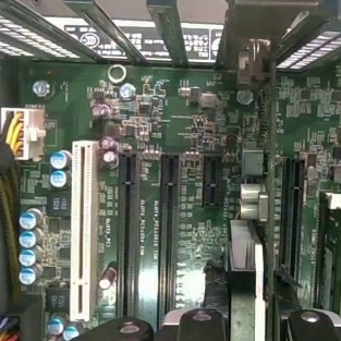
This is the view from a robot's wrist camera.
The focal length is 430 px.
Work out how long the white connector located at <82, 227> is.
1: 8.5 cm
2: 15.5 cm
3: 4.7 cm
4: 28.1 cm

1

How broad is the white connector located at <82, 227>?

1.2 cm.

